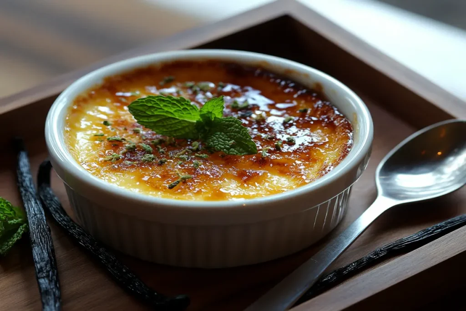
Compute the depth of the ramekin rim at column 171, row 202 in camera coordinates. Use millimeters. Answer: 285 millimeters
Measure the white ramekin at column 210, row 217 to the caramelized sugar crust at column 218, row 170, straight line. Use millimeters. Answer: 30 millimeters
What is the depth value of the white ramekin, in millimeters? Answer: 286 millimeters
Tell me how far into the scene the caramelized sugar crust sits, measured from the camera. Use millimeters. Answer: 312 millimeters
